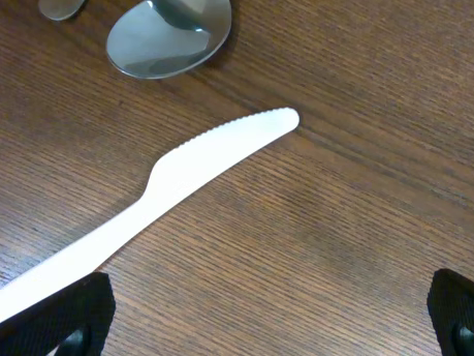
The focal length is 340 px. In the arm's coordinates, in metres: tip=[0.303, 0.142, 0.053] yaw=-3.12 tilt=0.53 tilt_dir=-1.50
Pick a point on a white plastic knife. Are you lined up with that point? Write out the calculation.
White plastic knife: at (202, 158)
Going straight down, the gripper lands at: (275, 251)
Gap right in the image ≈ -0.035 m
Gap up in the image ≈ 0.044 m
Image right, in the arm's axes = (cos(yaw), sin(yaw)) = (cos(-3.12), sin(-3.12)) = (-1.000, -0.022)
Image up, in the arm's axes = (-sin(yaw), cos(yaw)) = (0.022, -1.000)
Move = gap right × image right + gap up × image up = -0.035 × (-1.000, -0.022) + 0.044 × (0.022, -1.000) = (0.036, -0.043) m
New position = tip + move = (0.303, 0.142) + (0.036, -0.043) = (0.339, 0.099) m
Length of the move = √(0.036² + (-0.043)²) = 0.056 m
Lined up (within 0.02 m)? 0.056 ≥ 0.02, so no
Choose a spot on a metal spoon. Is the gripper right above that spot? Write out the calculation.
Metal spoon: at (170, 33)
Going straight down, the gripper lands at: (275, 251)
Gap right in the image ≈ -0.048 m
Gap up in the image ≈ 0.099 m
Image right, in the arm's axes = (cos(yaw), sin(yaw)) = (cos(-3.12), sin(-3.12)) = (-1.000, -0.022)
Image up, in the arm's axes = (-sin(yaw), cos(yaw)) = (0.022, -1.000)
Move = gap right × image right + gap up × image up = -0.048 × (-1.000, -0.022) + 0.099 × (0.022, -1.000) = (0.050, -0.098) m
New position = tip + move = (0.303, 0.142) + (0.050, -0.098) = (0.353, 0.044) m
Length of the move = √(0.050² + (-0.098)²) = 0.110 m
Lined up (within 0.02 m)? 0.110 ≥ 0.02, so no
